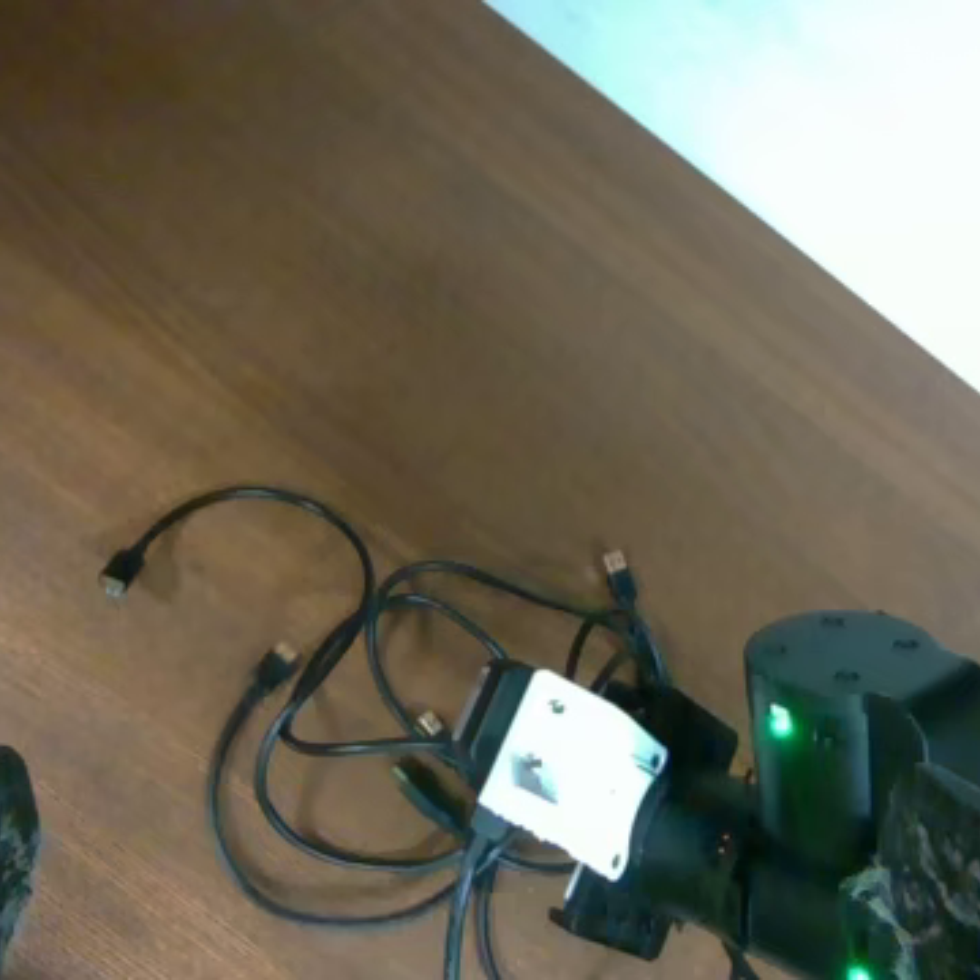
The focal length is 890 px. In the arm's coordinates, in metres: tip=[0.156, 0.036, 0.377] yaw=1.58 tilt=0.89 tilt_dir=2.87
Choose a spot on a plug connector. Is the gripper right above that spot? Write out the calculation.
Plug connector: pixel (123, 567)
Spot straight below the gripper: (215, 839)
Error right in the image ≈ -0.063 m
Error up in the image ≈ 0.134 m
Image right, in the arm's axes = (cos(yaw), sin(yaw)) = (cos(1.58), sin(1.58)) = (-0.009, 1.000)
Image up, in the arm's axes = (-sin(yaw), cos(yaw)) = (-1.000, -0.009)
Move = error right × image right + error up × image up = -0.063 × (-0.009, 1.000) + 0.134 × (-1.000, -0.009) = (-0.133, -0.064) m
New position = tip + move = (0.156, 0.036) + (-0.133, -0.064) = (0.023, -0.028) m
Length of the move = √((-0.133)² + (-0.064)²) = 0.148 m
Lined up (within 0.02 m)? 0.148 ≥ 0.02, so no
